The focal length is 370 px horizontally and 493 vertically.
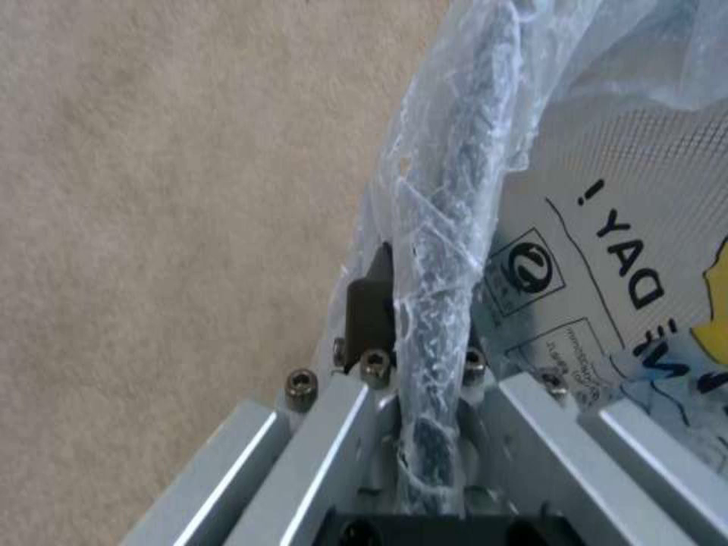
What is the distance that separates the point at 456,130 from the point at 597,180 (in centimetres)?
15.5

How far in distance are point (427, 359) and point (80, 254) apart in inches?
18.20

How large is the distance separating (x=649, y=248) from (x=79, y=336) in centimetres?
52.4

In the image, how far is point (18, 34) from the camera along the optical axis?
42.6cm

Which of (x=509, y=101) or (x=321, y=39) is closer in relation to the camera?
(x=509, y=101)

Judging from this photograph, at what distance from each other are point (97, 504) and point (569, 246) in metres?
0.492

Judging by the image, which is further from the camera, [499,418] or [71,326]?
[71,326]

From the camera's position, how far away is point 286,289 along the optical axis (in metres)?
0.457

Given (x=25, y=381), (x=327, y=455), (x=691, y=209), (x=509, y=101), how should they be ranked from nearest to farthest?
(x=327, y=455) < (x=509, y=101) < (x=691, y=209) < (x=25, y=381)

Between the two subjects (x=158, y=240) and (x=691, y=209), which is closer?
(x=691, y=209)

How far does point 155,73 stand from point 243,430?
0.481 metres

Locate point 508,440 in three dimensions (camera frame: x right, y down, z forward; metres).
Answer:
(0.035, 0.030, 0.088)

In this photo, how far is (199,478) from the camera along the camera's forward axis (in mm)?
73

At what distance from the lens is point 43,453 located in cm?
39.0

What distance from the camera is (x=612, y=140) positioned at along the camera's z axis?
0.652 feet

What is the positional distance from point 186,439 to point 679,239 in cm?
46.0

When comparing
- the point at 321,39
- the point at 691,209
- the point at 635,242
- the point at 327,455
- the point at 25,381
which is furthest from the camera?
the point at 321,39

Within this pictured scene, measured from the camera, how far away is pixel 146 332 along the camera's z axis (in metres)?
0.421

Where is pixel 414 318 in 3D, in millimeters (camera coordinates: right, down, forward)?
(15, 10, 107)

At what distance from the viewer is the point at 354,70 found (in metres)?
0.502

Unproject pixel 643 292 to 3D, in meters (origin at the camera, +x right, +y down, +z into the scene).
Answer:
(0.166, 0.008, 0.216)

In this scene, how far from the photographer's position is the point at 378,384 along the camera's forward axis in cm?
10.8

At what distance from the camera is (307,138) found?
48.0cm
